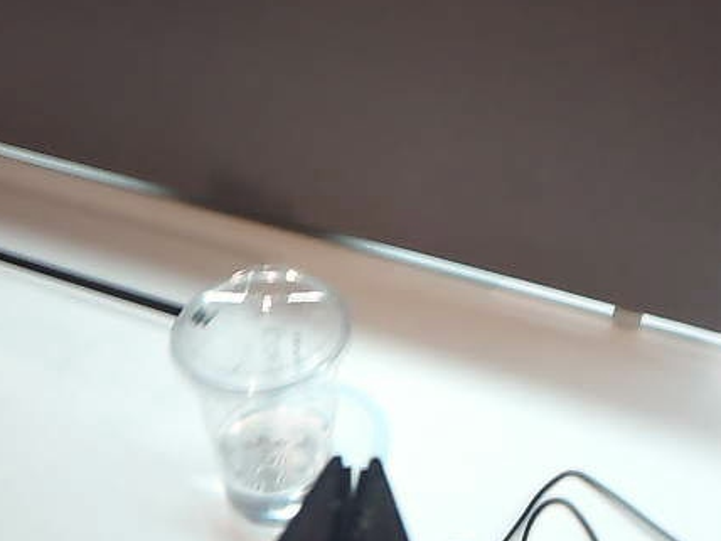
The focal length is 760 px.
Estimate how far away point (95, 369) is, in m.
0.583
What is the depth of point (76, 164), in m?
0.786
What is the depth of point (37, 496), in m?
0.492
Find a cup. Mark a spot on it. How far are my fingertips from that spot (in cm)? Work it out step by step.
Where the fingertips would meet: pixel (359, 491), depth ≈ 9.6 cm
Cup: pixel (258, 342), depth ≈ 41.2 cm
Forward = object depth - fingertip depth = 41.2 - 9.6 = 31.6 cm
Right of the fingertips ≈ -8.4 cm
Down from the fingertips ≈ 4.3 cm
Straight-line distance = sqrt(forward^2 + right^2 + down^2) = sqrt(31.6^2 + (-8.4)^2 + 4.3^2) = 33.0 cm
